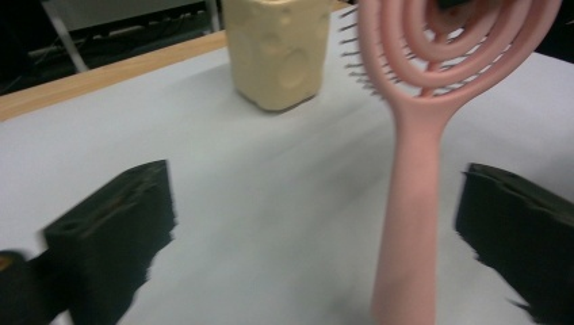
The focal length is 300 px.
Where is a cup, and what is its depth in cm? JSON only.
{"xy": [278, 52], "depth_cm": 25.9}
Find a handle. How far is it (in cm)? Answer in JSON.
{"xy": [409, 224], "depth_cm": 12.1}
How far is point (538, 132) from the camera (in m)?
0.300
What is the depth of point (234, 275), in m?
0.192
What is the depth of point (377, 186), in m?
0.247
